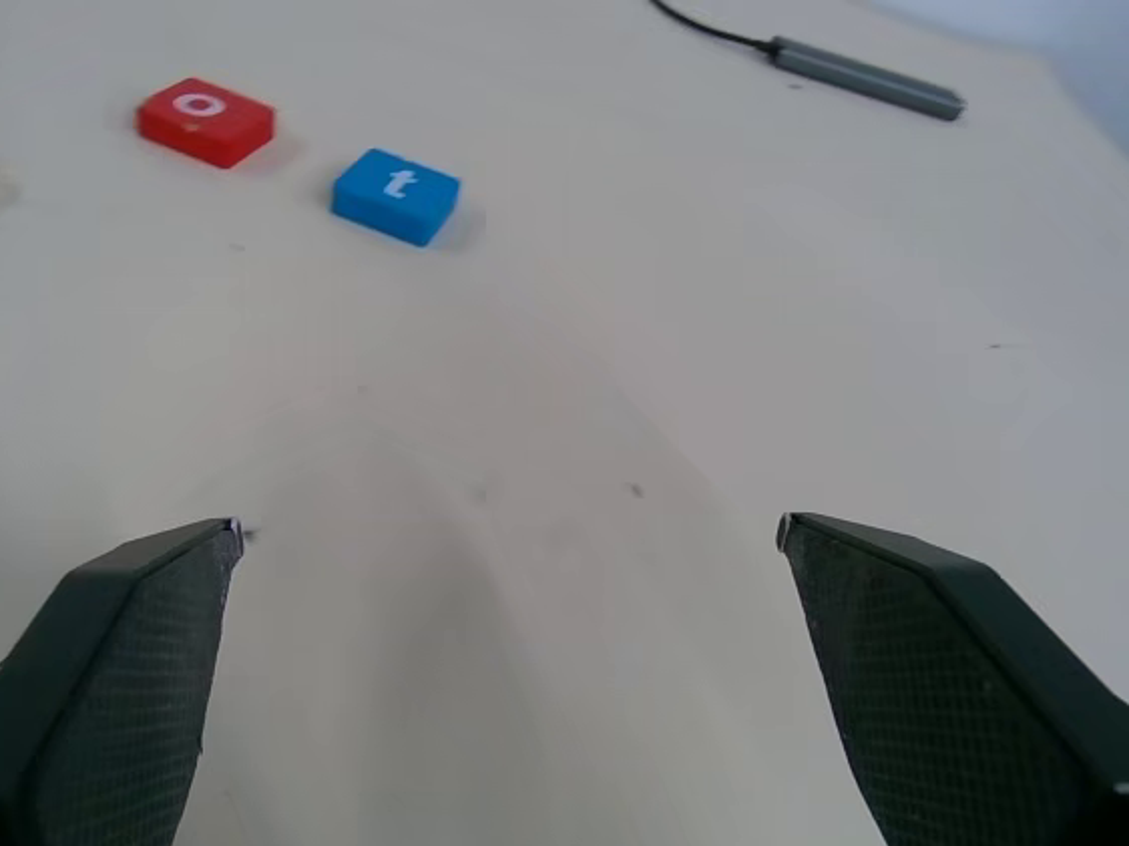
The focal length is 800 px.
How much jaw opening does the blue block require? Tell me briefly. Width-wise, the blue block comes in at 0.036 meters.
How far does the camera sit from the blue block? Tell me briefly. From the viewpoint of this photo, the blue block is 0.246 meters away.
